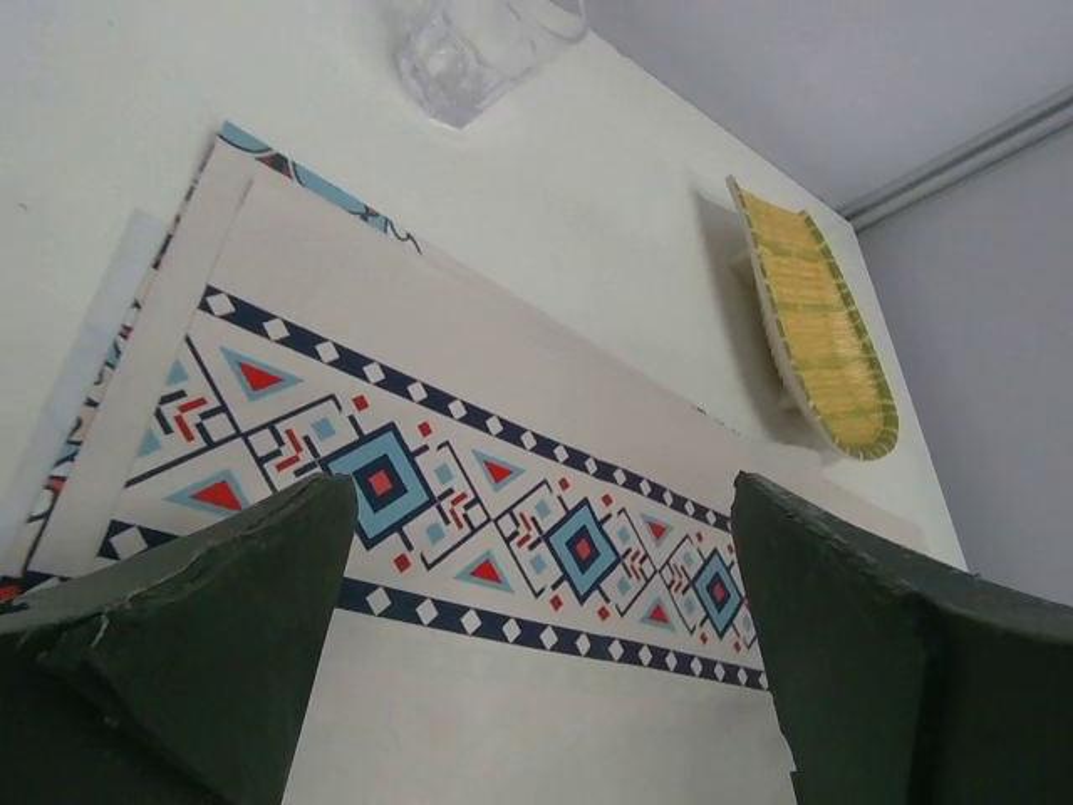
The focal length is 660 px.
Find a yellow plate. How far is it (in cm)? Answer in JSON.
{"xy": [817, 334], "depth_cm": 51.4}
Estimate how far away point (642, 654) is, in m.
0.280
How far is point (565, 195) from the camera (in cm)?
36.1
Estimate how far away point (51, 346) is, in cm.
17.2
